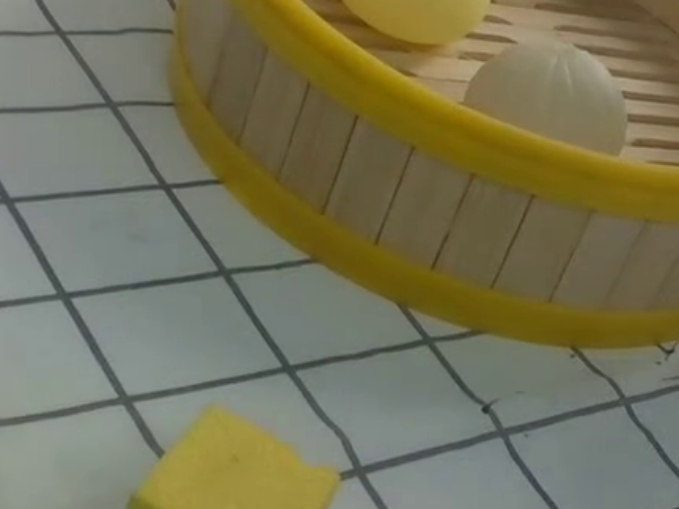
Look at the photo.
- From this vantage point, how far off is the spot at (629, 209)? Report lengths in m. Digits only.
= 0.395
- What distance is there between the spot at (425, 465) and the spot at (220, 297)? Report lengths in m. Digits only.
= 0.076
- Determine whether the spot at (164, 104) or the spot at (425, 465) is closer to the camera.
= spot at (425, 465)
